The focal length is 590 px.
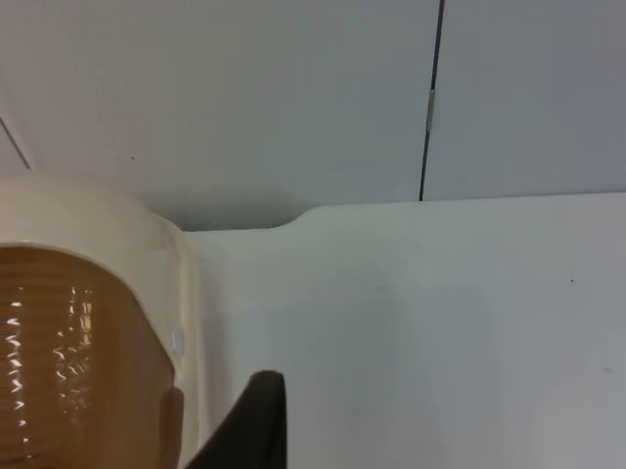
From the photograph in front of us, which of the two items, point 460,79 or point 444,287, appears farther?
point 444,287

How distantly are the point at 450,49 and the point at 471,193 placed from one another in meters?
0.189

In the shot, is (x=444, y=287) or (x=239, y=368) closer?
(x=239, y=368)

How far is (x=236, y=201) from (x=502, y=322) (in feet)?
0.985

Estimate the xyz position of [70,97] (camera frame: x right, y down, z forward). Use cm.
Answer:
(-21.5, -13.8, 53.6)

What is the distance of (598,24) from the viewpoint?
18.75 inches

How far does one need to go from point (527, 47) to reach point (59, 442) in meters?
0.445

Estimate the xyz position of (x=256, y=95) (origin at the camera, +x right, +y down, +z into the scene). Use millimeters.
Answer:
(-49, -140, 533)

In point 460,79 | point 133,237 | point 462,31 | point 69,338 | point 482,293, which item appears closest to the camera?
point 69,338

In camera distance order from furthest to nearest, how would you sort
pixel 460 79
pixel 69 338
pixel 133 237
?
pixel 460 79 → pixel 133 237 → pixel 69 338

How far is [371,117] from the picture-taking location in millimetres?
553

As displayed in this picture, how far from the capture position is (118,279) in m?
0.320

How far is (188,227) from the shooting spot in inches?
26.90

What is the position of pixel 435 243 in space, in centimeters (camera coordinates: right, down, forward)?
(12.7, -0.8, 61.2)

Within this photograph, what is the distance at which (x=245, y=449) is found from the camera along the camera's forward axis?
0.273ft

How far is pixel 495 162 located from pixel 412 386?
0.805ft

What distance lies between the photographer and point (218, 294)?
23.22 inches

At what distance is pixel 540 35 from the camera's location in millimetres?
484

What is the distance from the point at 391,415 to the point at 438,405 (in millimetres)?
40

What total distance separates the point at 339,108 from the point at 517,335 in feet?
0.854

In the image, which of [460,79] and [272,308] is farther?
[272,308]

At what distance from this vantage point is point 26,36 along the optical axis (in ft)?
1.602

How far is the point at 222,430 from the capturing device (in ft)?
0.294
